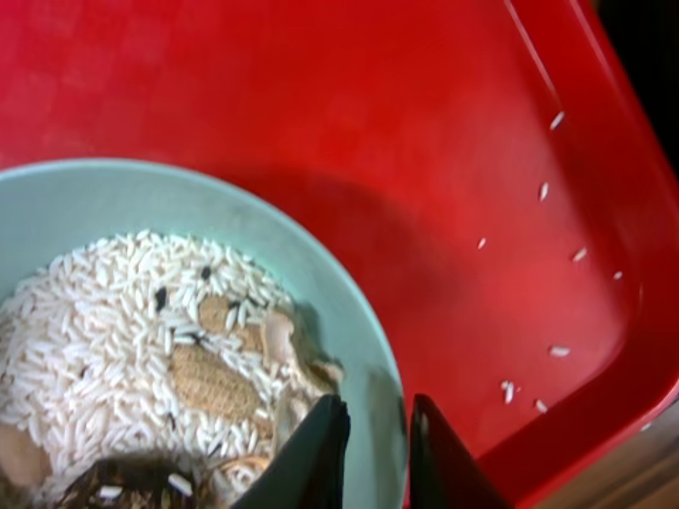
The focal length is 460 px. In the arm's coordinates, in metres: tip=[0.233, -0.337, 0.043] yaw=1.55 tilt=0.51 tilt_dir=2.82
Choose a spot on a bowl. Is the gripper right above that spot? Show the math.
Bowl: pixel (54, 212)
Where the gripper would land: (364, 392)
Offset right in the image: about -0.073 m
Offset up in the image: about 0.043 m
Image right, in the arm's axes = (cos(yaw), sin(yaw)) = (cos(1.55), sin(1.55)) = (0.021, 1.000)
Image up, in the arm's axes = (-sin(yaw), cos(yaw)) = (-1.000, 0.021)
Move = offset right * image right + offset up * image up = -0.073 * (0.021, 1.000) + 0.043 * (-1.000, 0.021) = (-0.045, -0.072) m
Target = tip + move = (0.233, -0.337) + (-0.045, -0.072) = (0.188, -0.409) m
Distance to move = sqrt((-0.045)^2 + (-0.072)^2) = 0.085 m
Lined up (within 0.02 m)? 0.085 >= 0.02, so no
